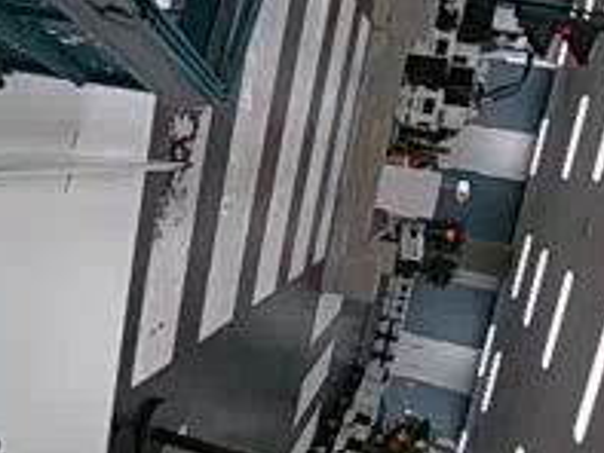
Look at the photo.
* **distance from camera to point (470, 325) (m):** 14.50
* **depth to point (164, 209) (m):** 2.59
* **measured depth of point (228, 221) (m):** 3.43
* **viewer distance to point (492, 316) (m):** 14.44
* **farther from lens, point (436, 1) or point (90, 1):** point (436, 1)
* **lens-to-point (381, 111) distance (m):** 7.42
